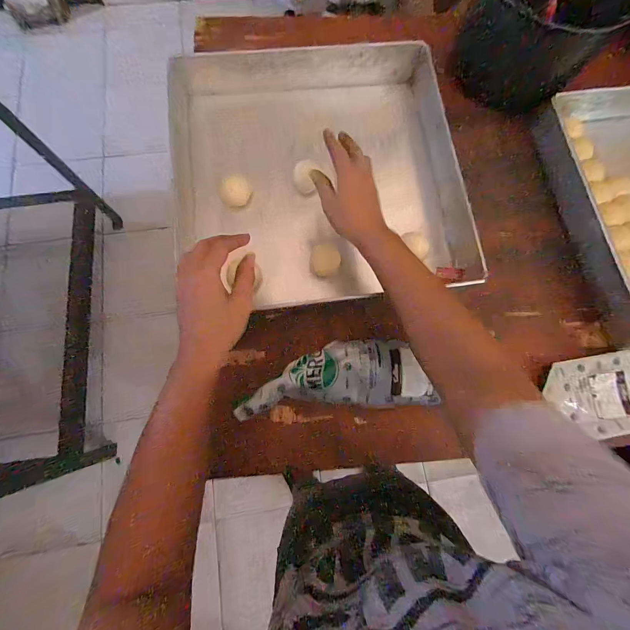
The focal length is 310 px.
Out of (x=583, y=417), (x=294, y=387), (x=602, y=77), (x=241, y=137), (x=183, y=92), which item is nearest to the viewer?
(x=294, y=387)

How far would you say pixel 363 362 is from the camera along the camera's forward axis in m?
0.393

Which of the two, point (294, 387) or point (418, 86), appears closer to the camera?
point (294, 387)

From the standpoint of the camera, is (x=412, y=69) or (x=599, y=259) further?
(x=412, y=69)

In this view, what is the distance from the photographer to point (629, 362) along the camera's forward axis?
1.493ft

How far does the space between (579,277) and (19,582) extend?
0.684 metres

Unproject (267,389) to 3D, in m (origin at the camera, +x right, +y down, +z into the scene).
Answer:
(-0.060, 0.094, 0.384)

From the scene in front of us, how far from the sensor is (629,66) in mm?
663

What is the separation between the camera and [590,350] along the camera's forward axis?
47.5 cm

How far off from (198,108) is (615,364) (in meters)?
0.756

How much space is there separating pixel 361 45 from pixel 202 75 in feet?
0.863

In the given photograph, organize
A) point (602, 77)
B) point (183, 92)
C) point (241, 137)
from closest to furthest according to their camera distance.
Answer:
point (183, 92) → point (241, 137) → point (602, 77)

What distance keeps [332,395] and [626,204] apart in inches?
22.01

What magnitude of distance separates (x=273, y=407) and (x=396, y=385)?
15.9 centimetres

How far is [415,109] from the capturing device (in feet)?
1.707

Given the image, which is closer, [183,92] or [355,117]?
[183,92]

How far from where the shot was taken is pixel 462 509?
1.390 ft

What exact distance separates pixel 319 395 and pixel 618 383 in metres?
0.448

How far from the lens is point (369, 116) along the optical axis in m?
0.551

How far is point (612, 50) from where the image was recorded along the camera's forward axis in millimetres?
672

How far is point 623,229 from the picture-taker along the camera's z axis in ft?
1.608

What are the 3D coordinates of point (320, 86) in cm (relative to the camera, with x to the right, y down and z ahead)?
(1.0, -40.1, 53.8)

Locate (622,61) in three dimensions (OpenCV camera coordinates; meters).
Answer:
(0.670, -0.552, 0.668)
